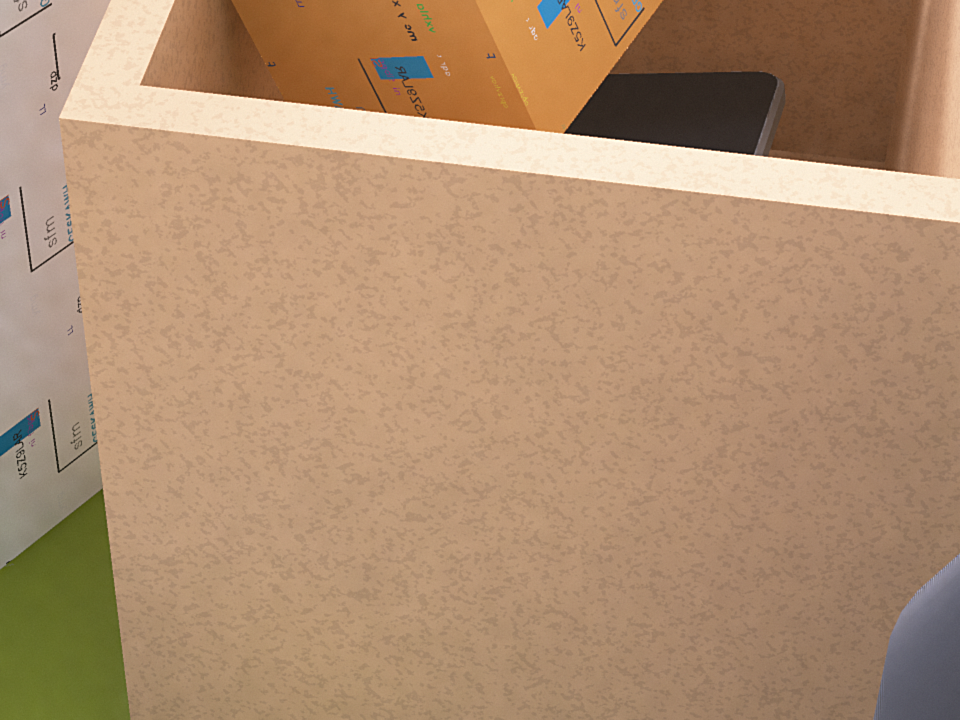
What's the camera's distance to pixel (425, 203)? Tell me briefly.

53.5 centimetres, roughly.

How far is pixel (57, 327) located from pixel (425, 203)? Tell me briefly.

Approximately 20.0 centimetres.

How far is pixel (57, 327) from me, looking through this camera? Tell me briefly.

Looks like 70.4 centimetres.

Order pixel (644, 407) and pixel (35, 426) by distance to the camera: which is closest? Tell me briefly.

Looks like pixel (644, 407).

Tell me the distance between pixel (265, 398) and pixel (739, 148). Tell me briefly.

My estimate is 25.3 centimetres.

